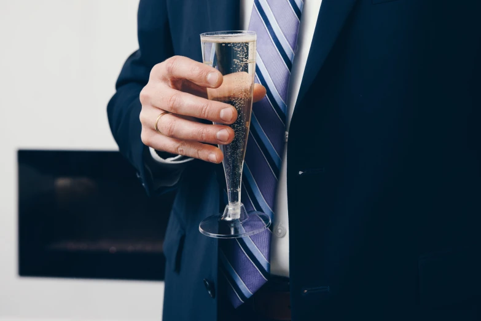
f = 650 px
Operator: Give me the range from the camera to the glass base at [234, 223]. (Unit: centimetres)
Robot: around 58.3 centimetres
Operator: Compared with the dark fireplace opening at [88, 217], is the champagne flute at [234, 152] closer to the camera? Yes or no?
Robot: yes
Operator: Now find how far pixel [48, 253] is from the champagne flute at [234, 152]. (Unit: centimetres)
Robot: around 114.7 centimetres
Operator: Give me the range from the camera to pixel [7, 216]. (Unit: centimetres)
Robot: around 161.9 centimetres
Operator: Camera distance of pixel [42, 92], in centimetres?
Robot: around 154.5 centimetres
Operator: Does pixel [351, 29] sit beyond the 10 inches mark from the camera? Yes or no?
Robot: yes
